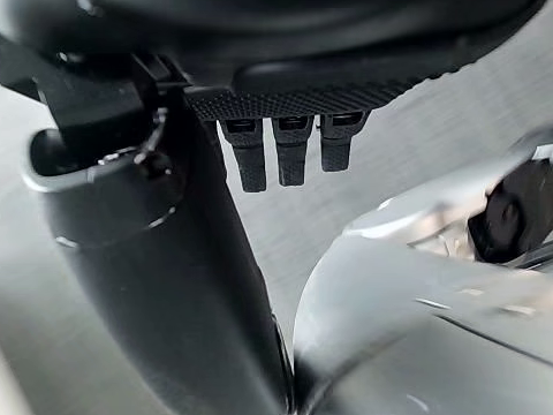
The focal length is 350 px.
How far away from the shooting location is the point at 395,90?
0.071 meters

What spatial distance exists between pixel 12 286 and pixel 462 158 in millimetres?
1265

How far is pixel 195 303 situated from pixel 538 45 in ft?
2.246

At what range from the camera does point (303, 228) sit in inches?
28.64

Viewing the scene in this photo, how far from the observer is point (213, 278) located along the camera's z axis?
72mm

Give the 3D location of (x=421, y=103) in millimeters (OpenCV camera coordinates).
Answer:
(247, -178, 620)

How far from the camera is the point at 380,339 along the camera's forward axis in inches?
4.42

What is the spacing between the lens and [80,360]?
97.9 cm

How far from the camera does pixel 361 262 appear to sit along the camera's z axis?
0.168 meters

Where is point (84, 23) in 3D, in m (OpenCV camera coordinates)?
(-0.027, -0.026, 0.049)

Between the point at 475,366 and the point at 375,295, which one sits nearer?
the point at 475,366

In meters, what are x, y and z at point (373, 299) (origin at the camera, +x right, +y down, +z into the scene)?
(0.037, 0.035, 0.134)

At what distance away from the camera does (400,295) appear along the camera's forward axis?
0.132 meters

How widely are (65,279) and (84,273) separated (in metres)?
1.081

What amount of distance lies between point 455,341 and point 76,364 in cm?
117.4

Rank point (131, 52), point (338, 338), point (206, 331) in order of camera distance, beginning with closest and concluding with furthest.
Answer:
1. point (131, 52)
2. point (206, 331)
3. point (338, 338)

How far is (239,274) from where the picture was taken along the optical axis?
7.7cm

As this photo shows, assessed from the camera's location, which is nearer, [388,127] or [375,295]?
[375,295]

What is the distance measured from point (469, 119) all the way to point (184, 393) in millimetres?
642

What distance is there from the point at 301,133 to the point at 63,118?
0.085 meters

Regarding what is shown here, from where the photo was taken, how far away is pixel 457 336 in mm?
103

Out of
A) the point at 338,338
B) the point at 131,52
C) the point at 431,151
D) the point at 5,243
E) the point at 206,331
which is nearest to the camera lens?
the point at 131,52
